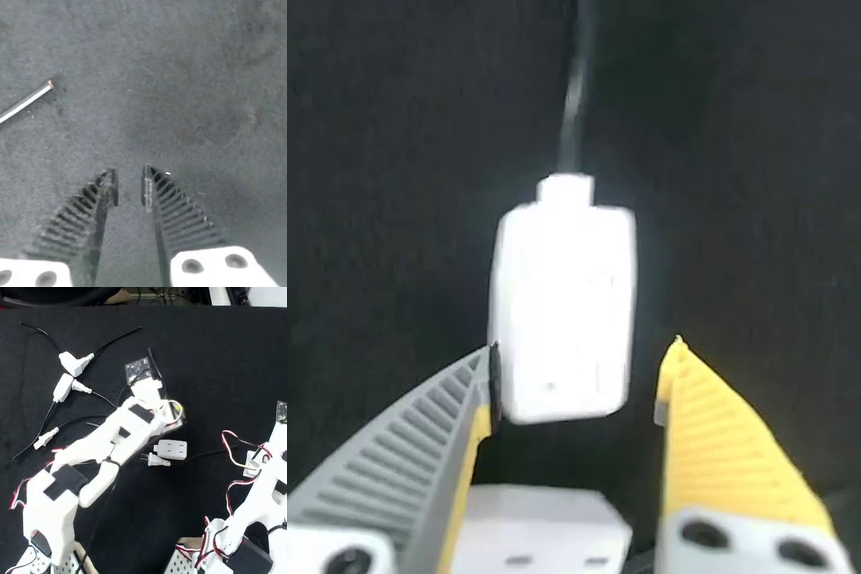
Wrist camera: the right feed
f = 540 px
> Which sits further from the lens, point (851, 124) or the white outlet socket at (564, 316)?
point (851, 124)
> What distance is point (298, 163) from the camera at? (in meters)
0.116
> Camera distance of point (461, 412)? (in meters)
0.104
> closer to camera: point (330, 264) or point (674, 74)?
point (330, 264)
> Which of point (290, 122) or point (794, 59) is the shorter distance from the camera?
point (290, 122)
